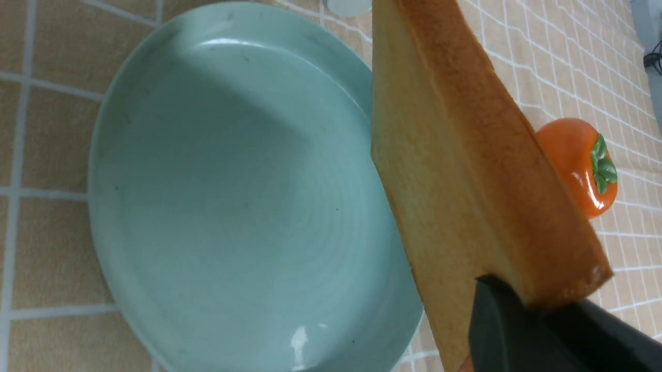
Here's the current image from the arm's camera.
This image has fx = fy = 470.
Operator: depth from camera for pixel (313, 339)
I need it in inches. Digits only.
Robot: 8.6
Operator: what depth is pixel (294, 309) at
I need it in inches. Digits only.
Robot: 8.5
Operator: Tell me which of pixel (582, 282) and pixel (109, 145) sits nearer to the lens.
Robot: pixel (582, 282)
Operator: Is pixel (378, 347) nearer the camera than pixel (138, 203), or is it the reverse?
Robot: pixel (138, 203)
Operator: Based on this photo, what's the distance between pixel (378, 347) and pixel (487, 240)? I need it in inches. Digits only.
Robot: 5.9
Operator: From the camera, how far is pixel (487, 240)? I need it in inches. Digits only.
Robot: 4.1
